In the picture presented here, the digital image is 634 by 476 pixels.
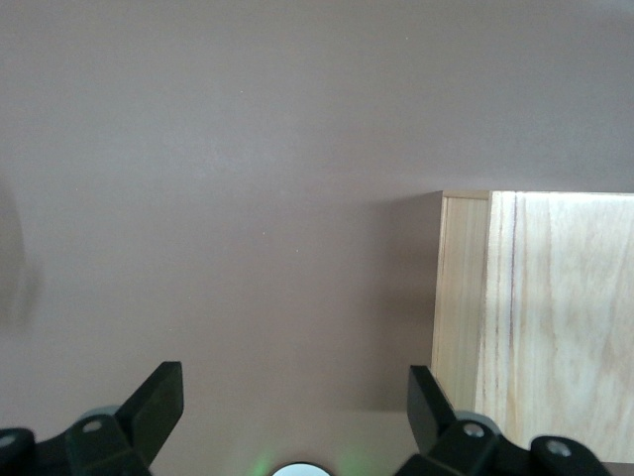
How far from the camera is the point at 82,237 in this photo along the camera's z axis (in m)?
0.682

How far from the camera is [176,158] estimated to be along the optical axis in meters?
0.661

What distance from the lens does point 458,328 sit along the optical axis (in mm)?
560

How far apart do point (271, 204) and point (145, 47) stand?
337 mm

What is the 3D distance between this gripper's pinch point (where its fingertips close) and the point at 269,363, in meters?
0.568

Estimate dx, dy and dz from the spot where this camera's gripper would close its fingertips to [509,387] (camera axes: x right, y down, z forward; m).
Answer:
(0.249, 0.120, 0.316)

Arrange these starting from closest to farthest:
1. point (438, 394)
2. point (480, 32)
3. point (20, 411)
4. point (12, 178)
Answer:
point (438, 394) < point (480, 32) < point (12, 178) < point (20, 411)

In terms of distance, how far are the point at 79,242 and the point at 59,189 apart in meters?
0.098

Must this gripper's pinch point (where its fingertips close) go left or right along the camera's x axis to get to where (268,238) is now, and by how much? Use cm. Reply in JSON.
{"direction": "left", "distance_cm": 7.9}

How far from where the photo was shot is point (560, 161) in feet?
2.124

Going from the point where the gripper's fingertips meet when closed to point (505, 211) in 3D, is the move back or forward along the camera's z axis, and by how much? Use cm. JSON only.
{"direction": "forward", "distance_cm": 28.7}

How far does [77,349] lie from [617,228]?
0.872 metres

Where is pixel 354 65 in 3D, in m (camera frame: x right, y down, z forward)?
(0.056, -0.292, 0.635)

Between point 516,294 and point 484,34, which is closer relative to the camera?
point 516,294

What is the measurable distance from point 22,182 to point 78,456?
759mm

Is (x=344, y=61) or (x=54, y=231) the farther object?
(x=54, y=231)

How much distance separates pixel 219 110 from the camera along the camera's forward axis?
64.9cm

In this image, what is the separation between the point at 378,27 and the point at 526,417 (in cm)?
61.7

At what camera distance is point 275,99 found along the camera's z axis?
0.644 m

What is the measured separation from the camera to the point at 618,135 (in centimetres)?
64.1

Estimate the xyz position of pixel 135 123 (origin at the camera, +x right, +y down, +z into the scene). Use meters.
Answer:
(-0.317, -0.204, 0.655)

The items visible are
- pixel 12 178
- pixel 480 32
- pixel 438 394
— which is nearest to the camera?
pixel 438 394

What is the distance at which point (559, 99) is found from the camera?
63.5 cm

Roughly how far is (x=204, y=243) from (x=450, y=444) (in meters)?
0.629

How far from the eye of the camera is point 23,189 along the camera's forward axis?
2.209 feet

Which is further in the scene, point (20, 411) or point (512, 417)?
point (20, 411)

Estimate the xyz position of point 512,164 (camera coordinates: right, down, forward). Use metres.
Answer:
(0.328, -0.133, 0.649)
